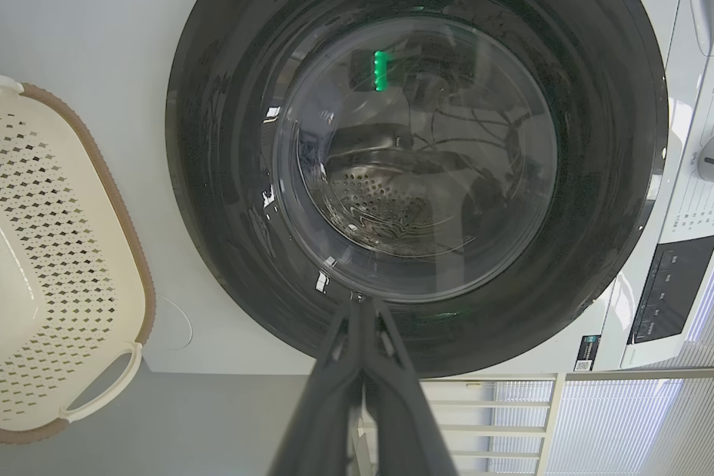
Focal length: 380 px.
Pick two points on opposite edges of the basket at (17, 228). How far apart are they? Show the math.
True size ≈ 28.8 cm
Edge pixels: (17, 83), (17, 442)
Size in pixels = 442 − 83 = 359 px
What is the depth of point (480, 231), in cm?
41.0
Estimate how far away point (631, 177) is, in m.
0.317
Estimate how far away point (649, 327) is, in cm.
43.6
